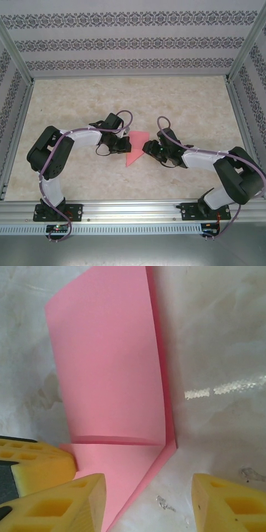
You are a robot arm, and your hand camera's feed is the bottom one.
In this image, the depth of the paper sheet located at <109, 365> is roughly 13 cm.
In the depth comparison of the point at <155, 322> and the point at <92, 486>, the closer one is the point at <92, 486>.
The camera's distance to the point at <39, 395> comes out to 20 cm.
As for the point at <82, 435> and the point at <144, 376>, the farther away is the point at <82, 435>.
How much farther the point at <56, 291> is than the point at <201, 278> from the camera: 7 cm.
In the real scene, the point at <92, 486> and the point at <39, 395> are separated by 15 cm, point to point.
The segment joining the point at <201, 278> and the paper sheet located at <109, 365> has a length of 7 cm.
